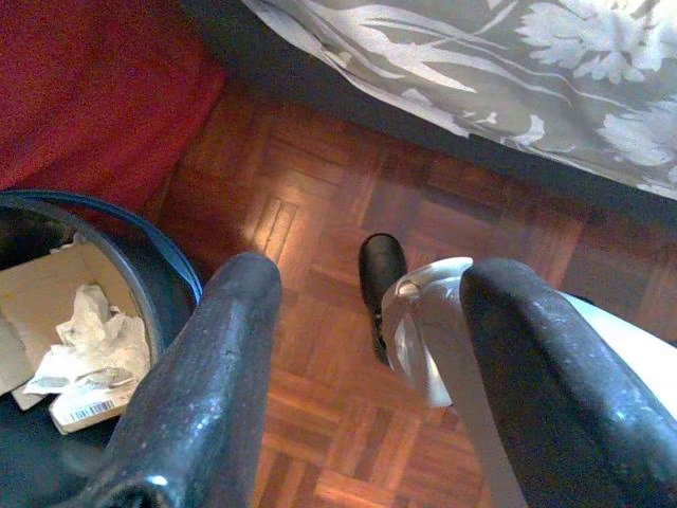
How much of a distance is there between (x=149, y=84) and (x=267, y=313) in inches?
19.59

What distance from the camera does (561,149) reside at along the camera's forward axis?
43.4 centimetres

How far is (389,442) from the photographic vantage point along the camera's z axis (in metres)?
0.67

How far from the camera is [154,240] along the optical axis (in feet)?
1.50

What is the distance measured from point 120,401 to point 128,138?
310 mm

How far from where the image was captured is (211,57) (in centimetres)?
56.5

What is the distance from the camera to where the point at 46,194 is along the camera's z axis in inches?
15.96

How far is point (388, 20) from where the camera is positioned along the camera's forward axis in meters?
0.33

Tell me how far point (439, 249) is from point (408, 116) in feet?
0.71

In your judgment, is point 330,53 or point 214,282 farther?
point 330,53

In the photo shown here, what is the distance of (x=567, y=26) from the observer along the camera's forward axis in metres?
0.28

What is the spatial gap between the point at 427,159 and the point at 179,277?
15.81 inches

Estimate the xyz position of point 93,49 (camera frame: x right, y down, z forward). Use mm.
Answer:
(-233, -194, 401)

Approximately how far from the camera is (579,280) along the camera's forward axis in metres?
0.65

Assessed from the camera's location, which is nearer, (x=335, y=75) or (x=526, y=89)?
(x=526, y=89)

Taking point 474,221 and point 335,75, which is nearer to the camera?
point 335,75

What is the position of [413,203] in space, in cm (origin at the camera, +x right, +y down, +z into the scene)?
(11.4, -7.6, 65.4)
